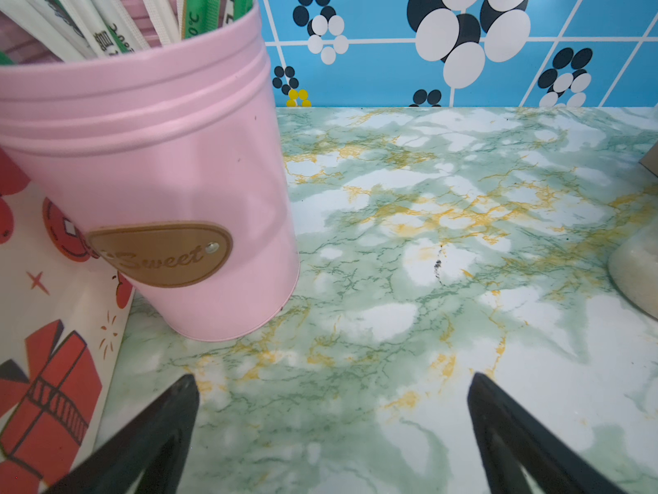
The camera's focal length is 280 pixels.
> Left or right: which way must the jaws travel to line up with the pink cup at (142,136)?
Left
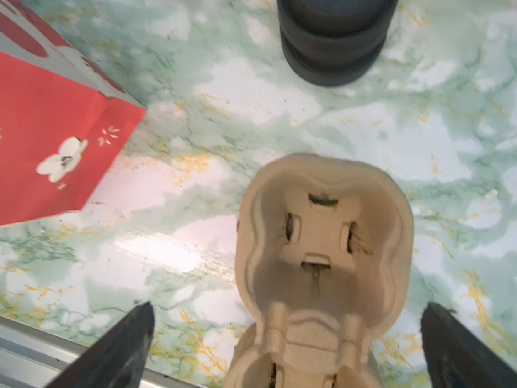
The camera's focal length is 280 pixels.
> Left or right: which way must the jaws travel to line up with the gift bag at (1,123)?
Left
